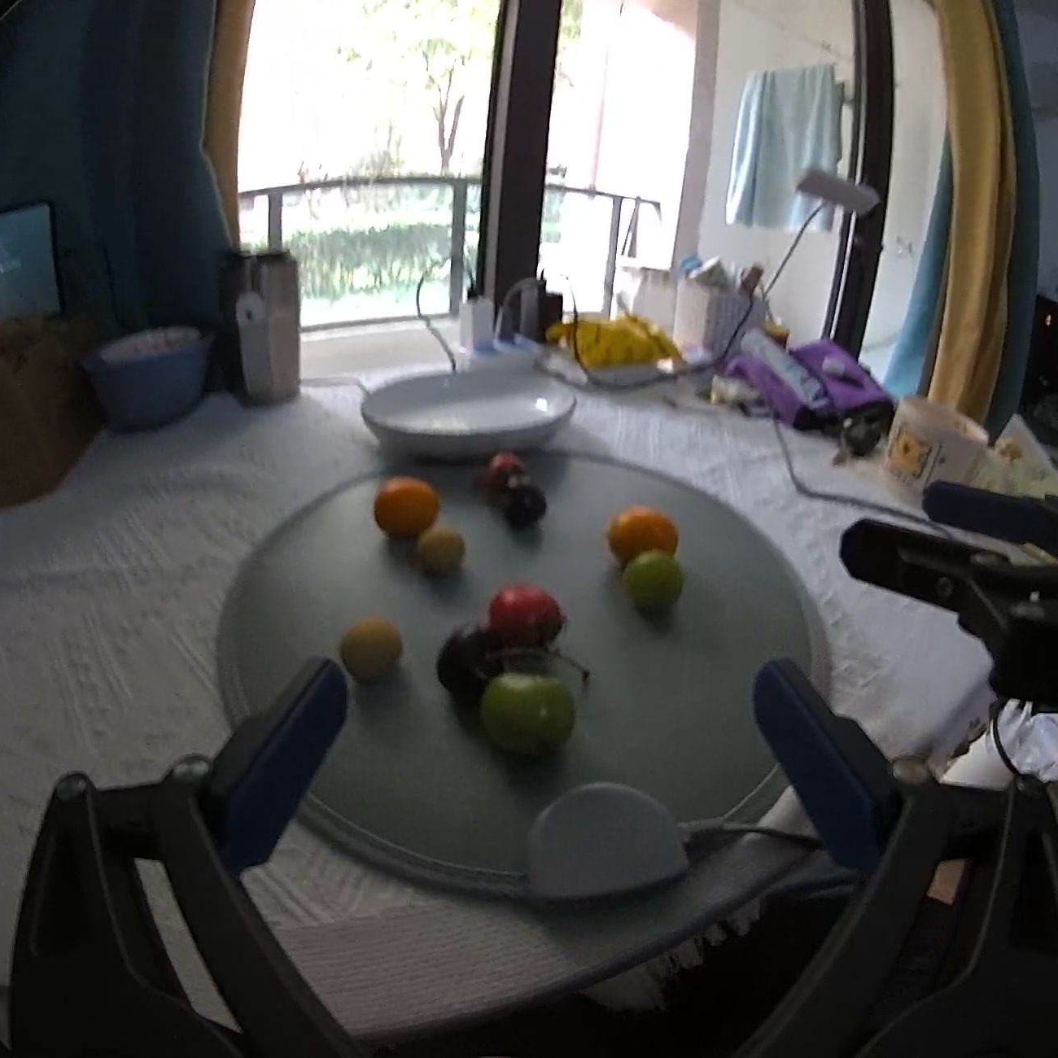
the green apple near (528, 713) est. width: 0.03 metres
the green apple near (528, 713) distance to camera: 0.16 metres
